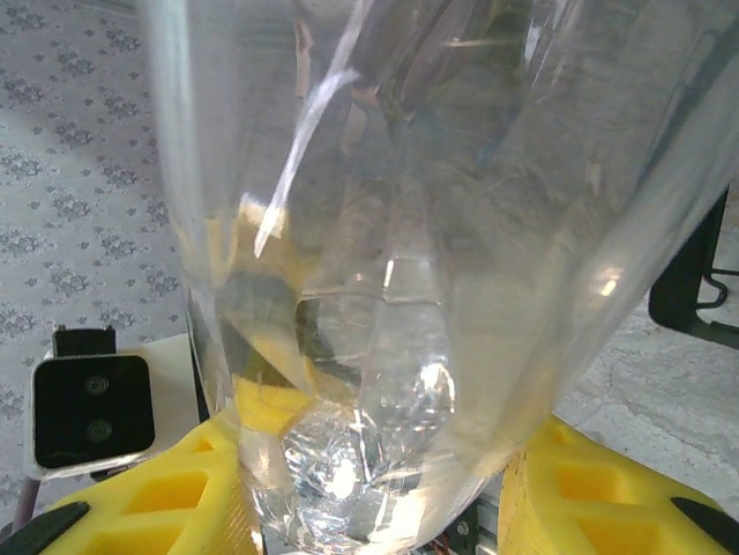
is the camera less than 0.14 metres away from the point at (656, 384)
No.
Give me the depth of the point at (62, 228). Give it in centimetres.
Roughly 68.3 centimetres from the viewpoint.
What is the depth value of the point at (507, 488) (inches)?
Around 2.9 inches.
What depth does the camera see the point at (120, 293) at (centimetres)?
It's about 71.2 centimetres away.
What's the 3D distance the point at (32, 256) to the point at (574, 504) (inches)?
Best guess: 31.6 inches.
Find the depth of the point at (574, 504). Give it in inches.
I'd estimate 2.4 inches.
